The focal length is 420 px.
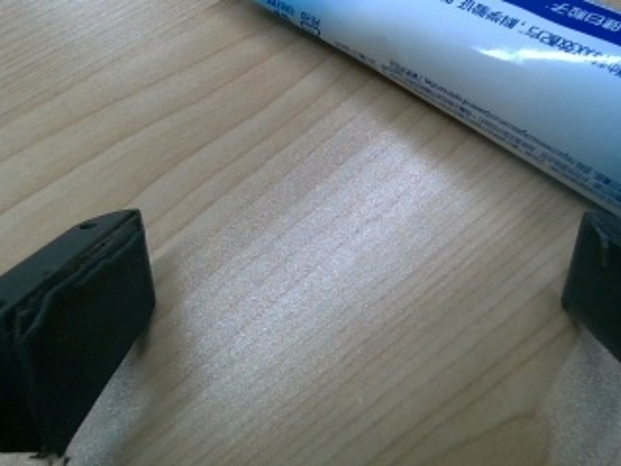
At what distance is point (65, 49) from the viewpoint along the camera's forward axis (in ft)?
0.423

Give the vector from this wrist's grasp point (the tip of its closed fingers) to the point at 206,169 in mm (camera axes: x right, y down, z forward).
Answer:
(-43, -19, 1)

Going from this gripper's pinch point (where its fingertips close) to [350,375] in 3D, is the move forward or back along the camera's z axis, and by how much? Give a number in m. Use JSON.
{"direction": "back", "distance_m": 0.019}

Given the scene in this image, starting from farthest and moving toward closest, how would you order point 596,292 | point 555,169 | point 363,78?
point 363,78 > point 555,169 > point 596,292

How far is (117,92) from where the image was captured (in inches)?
4.82

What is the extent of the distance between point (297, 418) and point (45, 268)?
0.182 feet

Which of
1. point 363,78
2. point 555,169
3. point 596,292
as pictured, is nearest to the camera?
point 596,292

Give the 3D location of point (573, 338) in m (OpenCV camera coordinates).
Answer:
(0.060, 0.024, 0.093)

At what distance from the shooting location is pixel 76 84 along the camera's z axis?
0.406 feet

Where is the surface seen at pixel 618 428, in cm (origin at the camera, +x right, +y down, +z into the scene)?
(6.6, 4.2, 8.6)

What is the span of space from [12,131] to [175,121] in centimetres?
4.4

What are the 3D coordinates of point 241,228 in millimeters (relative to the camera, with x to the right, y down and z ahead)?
(-17, -1, 105)

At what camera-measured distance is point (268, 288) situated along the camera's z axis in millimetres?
99

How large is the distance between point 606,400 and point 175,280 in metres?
0.100

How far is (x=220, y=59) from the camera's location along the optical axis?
0.415 feet

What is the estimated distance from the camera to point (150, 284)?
94 millimetres

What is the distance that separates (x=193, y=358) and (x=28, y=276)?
0.135ft

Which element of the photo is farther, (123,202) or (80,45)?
(80,45)

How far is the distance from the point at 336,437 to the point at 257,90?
0.093 metres

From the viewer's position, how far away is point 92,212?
108 mm

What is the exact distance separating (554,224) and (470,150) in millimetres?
29

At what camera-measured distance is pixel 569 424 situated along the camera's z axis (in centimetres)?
8.6

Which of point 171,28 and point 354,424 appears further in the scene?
point 171,28

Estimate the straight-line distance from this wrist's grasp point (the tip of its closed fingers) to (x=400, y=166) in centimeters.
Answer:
2.2

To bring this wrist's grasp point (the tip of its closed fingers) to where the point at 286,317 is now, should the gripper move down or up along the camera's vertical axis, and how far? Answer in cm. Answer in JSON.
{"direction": "down", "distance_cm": 1.7}

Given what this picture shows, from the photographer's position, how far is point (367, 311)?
3.81 inches

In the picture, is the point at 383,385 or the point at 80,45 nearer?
the point at 383,385
